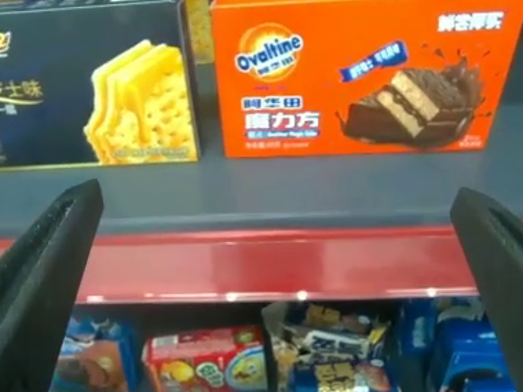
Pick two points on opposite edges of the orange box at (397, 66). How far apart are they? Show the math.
True span: about 17.5 cm
Opposite edges: (216, 75), (510, 61)
Span in the image = sqrt((510 - 216)^2 + (75 - 61)^2) = 294 px
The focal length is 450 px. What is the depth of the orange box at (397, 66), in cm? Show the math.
Distance from the camera = focal length * true span / span in the image = 450 * 17.5 / 294 = 26.8 cm
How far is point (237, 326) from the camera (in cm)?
60.6
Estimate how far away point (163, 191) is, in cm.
29.0
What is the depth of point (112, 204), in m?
0.283
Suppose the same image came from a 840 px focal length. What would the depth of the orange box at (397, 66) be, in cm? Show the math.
Distance from the camera = focal length * true span / span in the image = 840 * 17.5 / 294 = 50.0 cm
